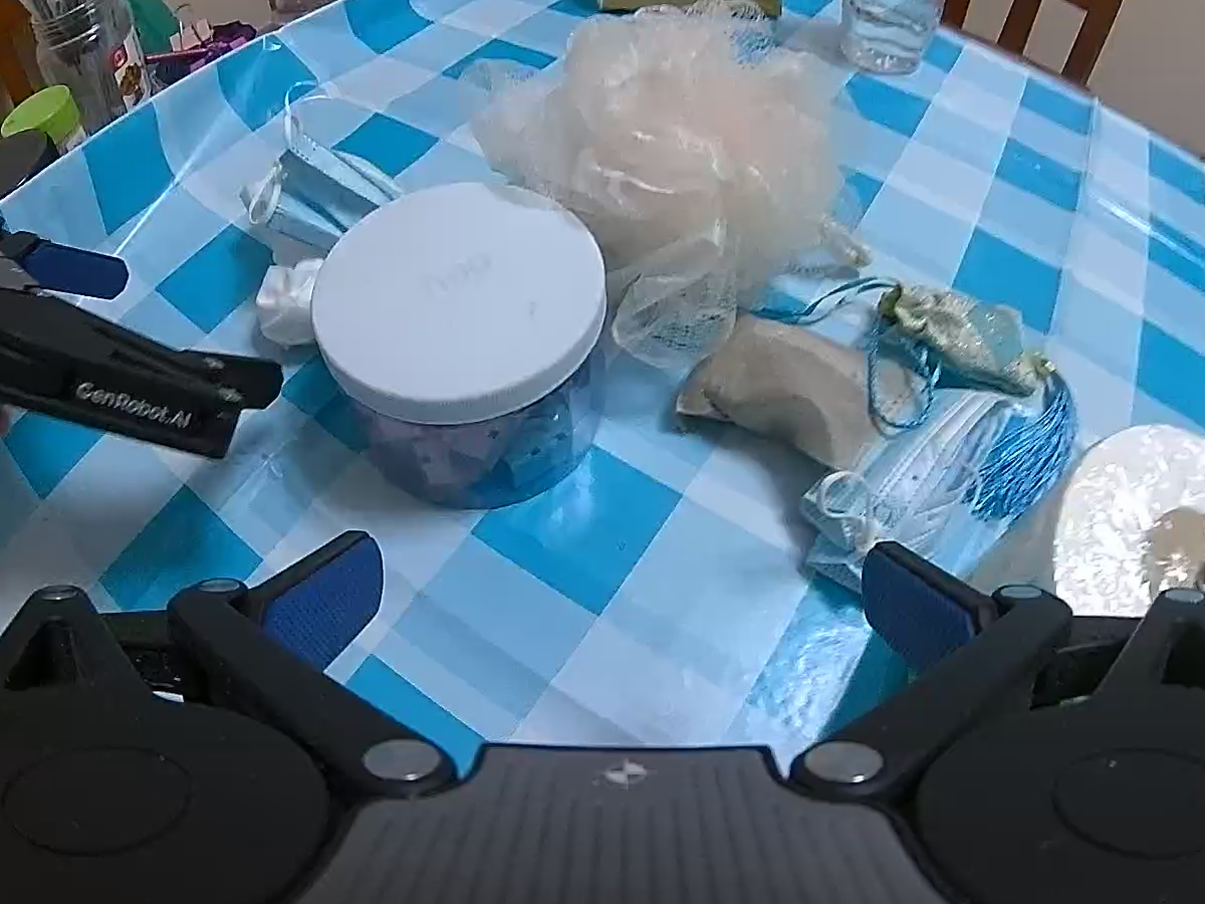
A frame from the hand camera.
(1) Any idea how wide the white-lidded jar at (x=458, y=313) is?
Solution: In reality, the white-lidded jar at (x=458, y=313) is 3.5 in wide.
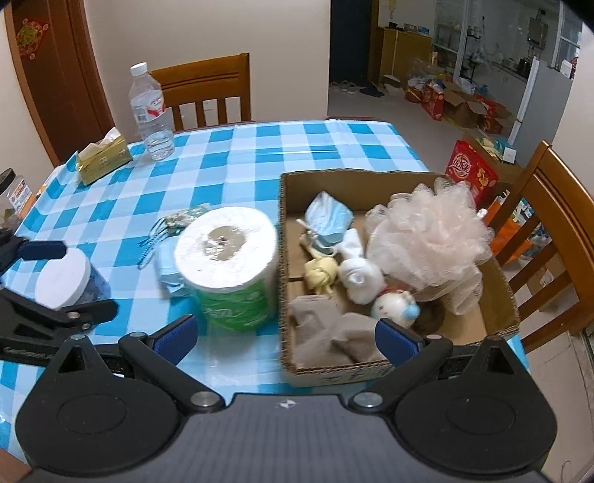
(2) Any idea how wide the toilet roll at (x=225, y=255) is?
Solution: In reality, the toilet roll at (x=225, y=255) is 3.6 in wide.
